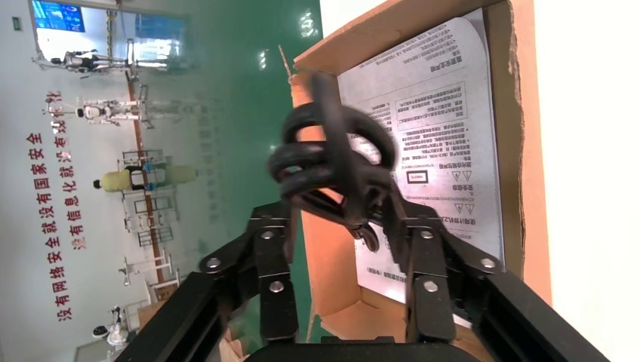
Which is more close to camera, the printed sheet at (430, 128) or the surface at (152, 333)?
The surface at (152, 333)
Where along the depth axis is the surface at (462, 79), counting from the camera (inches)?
Approximately 8.3 in
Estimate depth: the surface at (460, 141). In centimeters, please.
Approximately 21.9 cm
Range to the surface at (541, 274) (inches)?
Approximately 7.4 in
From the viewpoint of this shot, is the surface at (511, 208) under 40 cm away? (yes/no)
Yes
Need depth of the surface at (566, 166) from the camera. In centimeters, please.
Approximately 17.5 cm
